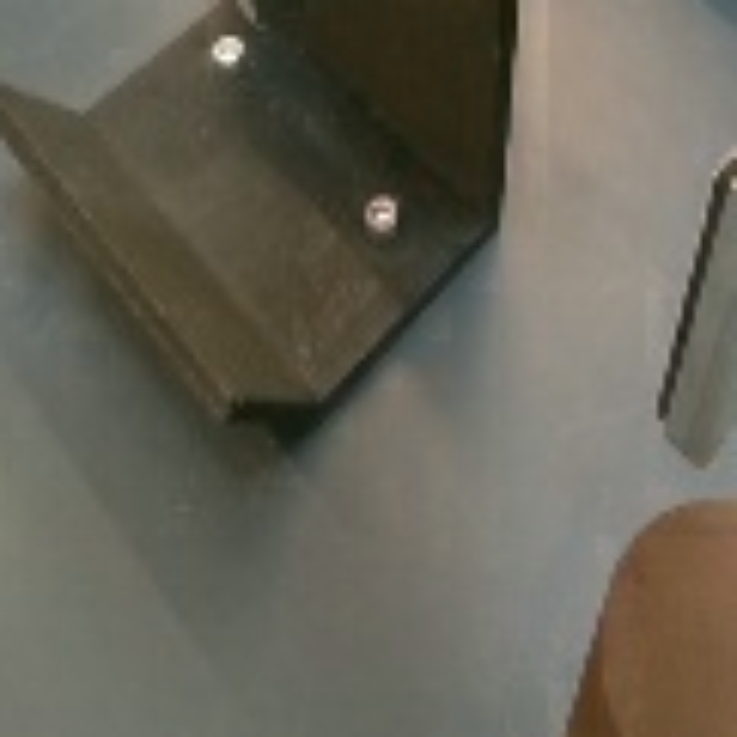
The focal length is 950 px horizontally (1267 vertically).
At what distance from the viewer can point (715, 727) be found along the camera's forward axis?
0.134 meters

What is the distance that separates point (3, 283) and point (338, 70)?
0.387 feet

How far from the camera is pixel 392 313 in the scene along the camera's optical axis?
281 mm

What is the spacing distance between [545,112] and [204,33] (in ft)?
0.393

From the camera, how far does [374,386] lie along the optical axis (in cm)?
27.9

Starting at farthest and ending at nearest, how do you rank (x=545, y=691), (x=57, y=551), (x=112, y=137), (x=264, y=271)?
(x=112, y=137)
(x=264, y=271)
(x=57, y=551)
(x=545, y=691)

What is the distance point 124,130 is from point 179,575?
12.0 centimetres

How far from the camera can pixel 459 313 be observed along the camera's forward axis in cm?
28.8

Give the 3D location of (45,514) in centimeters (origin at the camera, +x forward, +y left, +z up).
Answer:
(26.8, 8.8, -3.0)

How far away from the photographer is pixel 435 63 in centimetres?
27.4

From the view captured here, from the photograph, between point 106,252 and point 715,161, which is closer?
point 106,252

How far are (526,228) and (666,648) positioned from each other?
0.174 metres

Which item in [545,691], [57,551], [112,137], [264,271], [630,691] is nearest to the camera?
[630,691]

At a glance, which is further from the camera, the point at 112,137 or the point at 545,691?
the point at 112,137

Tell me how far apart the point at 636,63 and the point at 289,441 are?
0.161 meters

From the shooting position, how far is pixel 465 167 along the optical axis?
0.942 ft

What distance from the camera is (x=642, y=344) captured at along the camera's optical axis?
28.1cm

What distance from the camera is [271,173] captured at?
1.004ft

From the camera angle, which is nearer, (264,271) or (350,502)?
(350,502)

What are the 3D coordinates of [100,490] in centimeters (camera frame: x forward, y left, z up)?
(27.0, 7.4, -2.5)

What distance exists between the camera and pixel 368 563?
257 mm

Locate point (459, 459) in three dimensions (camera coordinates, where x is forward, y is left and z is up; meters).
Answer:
(0.268, -0.026, -0.019)
